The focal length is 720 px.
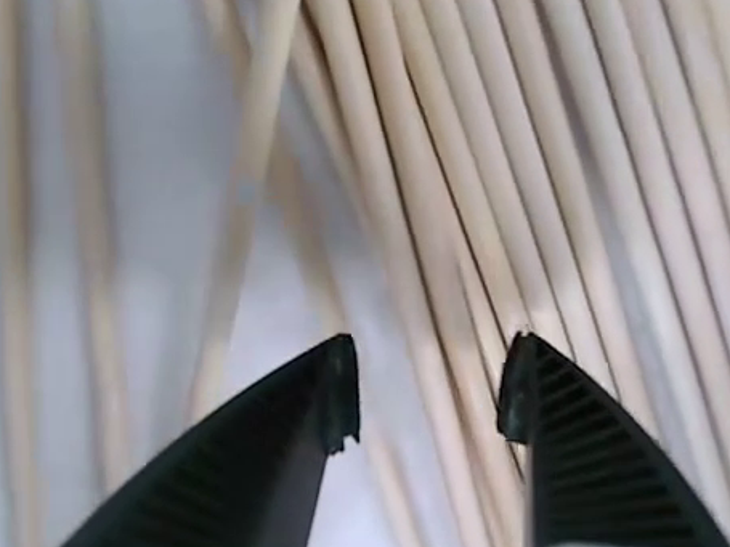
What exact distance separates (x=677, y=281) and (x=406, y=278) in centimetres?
5.5

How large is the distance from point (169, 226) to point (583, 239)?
0.082m

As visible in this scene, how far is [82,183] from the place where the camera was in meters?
0.139

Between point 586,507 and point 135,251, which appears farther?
point 135,251

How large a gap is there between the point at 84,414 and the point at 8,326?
0.024 meters

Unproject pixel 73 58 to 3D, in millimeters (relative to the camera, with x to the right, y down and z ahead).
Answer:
(-52, -39, 132)

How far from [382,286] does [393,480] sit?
45 millimetres

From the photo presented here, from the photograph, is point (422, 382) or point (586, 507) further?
point (422, 382)

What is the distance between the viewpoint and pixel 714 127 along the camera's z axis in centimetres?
13.4

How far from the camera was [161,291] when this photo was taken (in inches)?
5.80

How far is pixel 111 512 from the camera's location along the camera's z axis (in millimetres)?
91

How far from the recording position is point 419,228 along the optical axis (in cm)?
14.0

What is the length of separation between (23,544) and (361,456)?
79 mm

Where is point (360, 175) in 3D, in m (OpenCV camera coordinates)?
(-0.001, -0.019, 0.139)

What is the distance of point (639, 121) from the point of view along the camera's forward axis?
0.134 meters

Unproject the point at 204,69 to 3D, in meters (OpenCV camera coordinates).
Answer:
(-0.029, -0.037, 0.134)

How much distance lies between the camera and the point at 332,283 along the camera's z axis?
14.7cm

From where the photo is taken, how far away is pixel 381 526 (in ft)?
0.531

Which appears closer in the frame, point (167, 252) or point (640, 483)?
point (640, 483)

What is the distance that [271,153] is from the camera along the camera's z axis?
5.46 inches
